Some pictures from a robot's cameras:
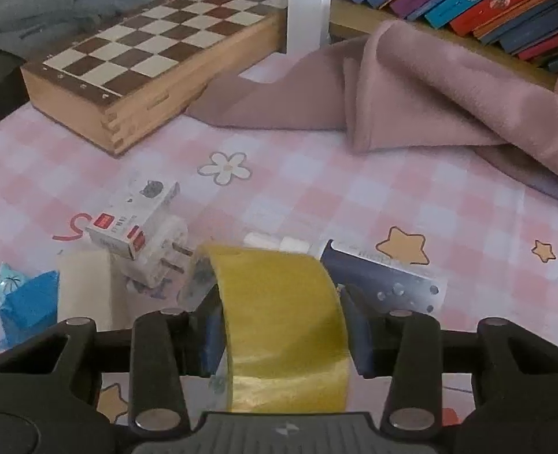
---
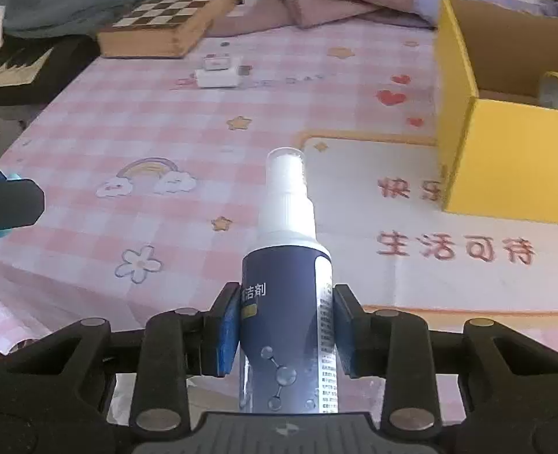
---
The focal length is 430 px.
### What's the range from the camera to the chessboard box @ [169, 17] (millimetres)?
576 mm

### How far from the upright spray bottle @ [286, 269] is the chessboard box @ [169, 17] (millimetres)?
573 mm

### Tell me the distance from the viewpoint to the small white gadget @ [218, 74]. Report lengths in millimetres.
499 mm

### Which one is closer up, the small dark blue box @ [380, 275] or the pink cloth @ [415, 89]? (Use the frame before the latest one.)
the small dark blue box

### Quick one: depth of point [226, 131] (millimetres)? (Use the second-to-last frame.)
353 mm

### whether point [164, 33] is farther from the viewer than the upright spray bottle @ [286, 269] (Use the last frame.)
yep

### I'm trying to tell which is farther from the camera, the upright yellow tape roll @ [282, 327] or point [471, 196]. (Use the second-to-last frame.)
point [471, 196]

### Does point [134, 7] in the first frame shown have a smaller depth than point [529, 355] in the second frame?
nope

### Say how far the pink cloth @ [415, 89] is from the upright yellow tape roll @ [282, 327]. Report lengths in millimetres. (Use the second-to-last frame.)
278 mm

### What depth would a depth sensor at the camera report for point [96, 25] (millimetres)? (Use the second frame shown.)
618 mm

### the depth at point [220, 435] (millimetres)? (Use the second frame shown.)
56 mm

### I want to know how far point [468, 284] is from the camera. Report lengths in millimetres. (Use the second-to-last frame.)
258 mm

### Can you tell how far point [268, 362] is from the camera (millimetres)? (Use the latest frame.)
118 mm

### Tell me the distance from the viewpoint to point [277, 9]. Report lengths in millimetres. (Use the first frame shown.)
422 mm

